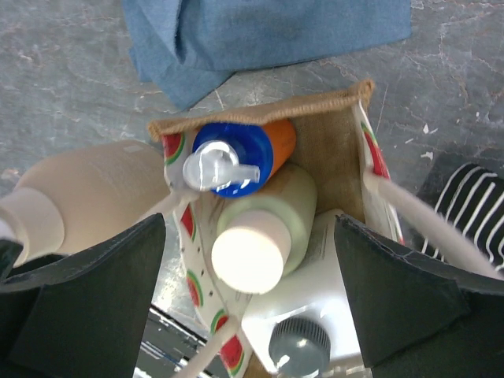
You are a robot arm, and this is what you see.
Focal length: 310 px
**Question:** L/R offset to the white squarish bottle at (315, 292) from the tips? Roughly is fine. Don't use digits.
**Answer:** Right four centimetres

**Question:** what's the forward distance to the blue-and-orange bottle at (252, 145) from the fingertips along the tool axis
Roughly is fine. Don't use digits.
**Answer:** Six centimetres

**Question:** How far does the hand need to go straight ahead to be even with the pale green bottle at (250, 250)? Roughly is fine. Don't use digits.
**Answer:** One centimetre

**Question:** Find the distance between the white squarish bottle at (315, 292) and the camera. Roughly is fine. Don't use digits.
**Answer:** Nineteen centimetres

